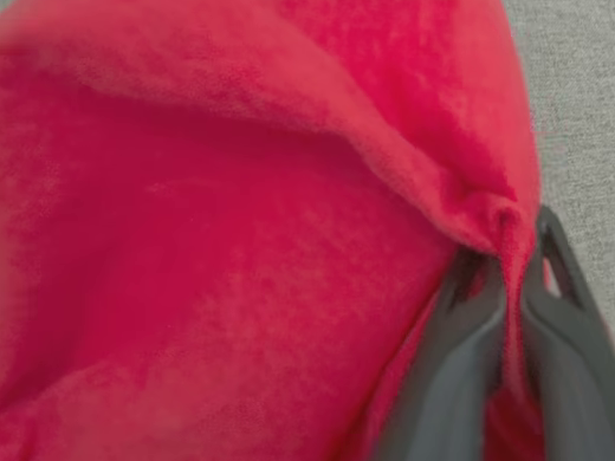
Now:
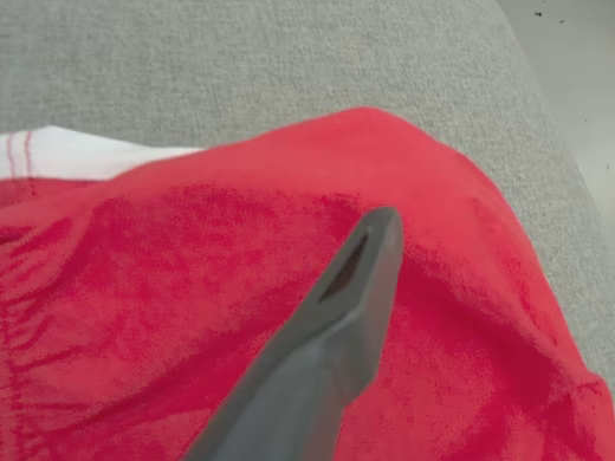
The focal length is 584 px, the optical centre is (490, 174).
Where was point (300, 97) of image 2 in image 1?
out of view
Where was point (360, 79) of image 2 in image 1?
out of view
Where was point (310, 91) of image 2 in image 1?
out of view
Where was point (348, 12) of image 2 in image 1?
out of view
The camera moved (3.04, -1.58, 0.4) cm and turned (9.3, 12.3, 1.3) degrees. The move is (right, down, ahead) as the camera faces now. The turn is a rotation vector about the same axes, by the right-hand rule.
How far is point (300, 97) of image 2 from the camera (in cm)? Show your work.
In image 1: out of view, so can't triangulate
Depth ≈ 22.0 cm
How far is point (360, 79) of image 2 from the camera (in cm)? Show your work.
In image 1: out of view, so can't triangulate
Depth ≈ 23.6 cm
